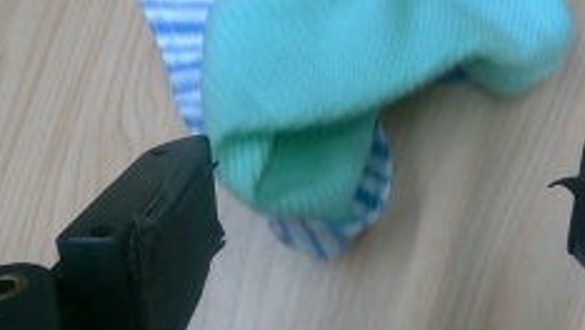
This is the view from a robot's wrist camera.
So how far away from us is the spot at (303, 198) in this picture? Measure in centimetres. About 14.8 cm.
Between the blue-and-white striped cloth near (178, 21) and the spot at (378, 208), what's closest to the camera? The closer one is the spot at (378, 208).
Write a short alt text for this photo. A teal knit fabric item lies over a blue-and-white striped cloth on a light wood-grain surface, with black gripper fingers on either side.
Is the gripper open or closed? Open
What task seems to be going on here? Picking up or handling cloth
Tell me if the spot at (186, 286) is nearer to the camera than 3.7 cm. No
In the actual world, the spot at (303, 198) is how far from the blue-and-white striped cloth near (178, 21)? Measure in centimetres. Straight line: 8.0 cm.
